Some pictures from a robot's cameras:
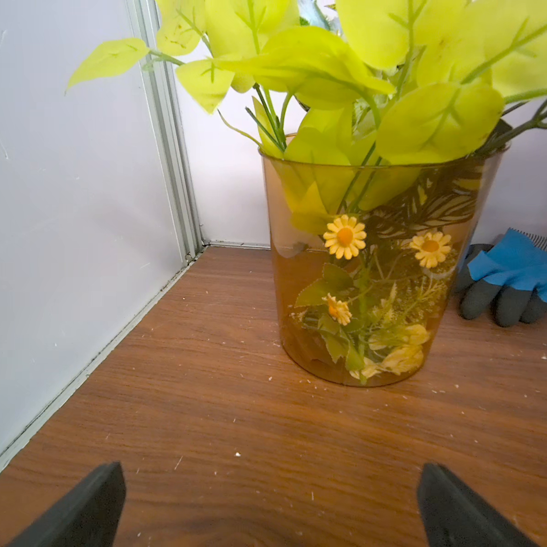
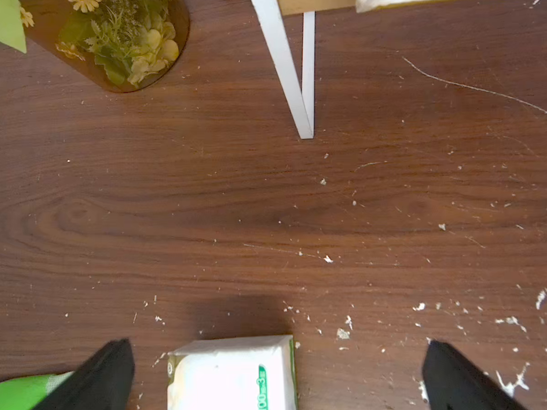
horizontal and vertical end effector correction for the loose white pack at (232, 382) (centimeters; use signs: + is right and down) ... [-2.6, 12.5]
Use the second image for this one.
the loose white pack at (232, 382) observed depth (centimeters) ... 20.8
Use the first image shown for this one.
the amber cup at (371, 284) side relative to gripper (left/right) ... right
